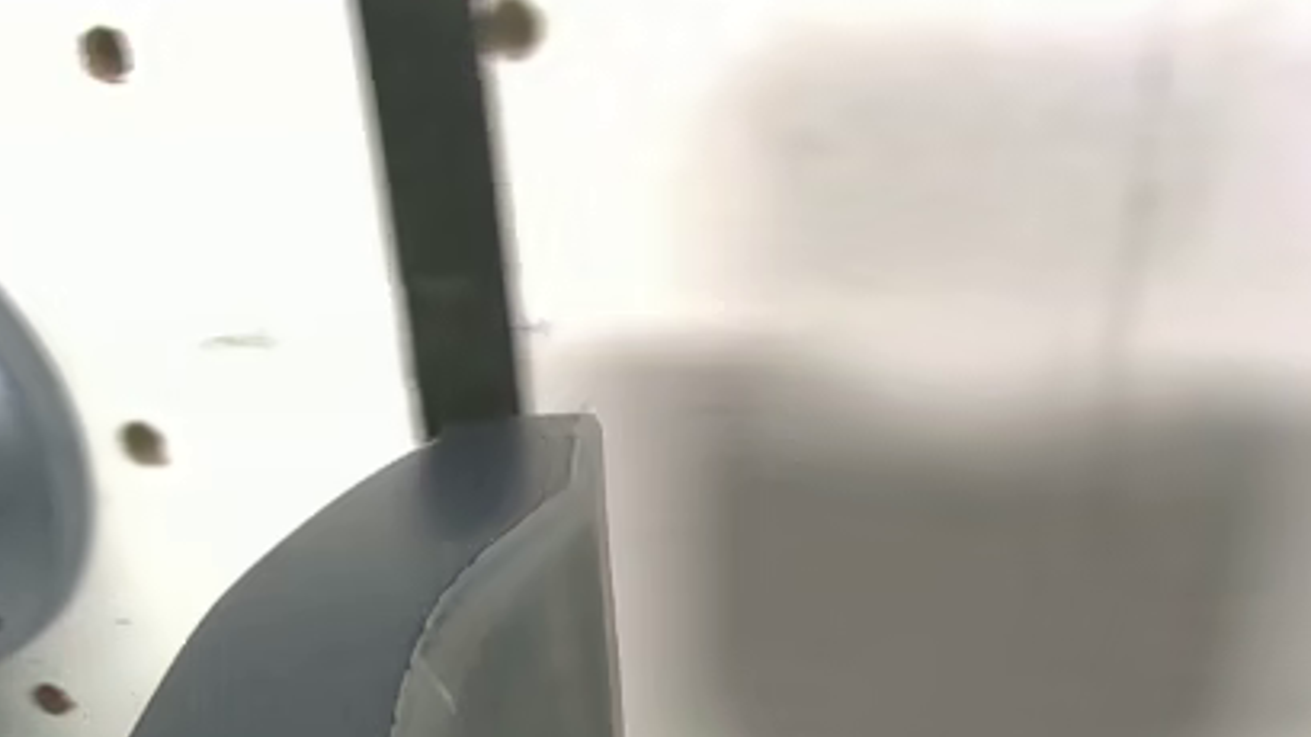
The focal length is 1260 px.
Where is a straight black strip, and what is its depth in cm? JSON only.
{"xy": [415, 4], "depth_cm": 17.8}
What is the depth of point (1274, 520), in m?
0.194
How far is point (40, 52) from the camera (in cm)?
19.1
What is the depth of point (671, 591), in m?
0.220
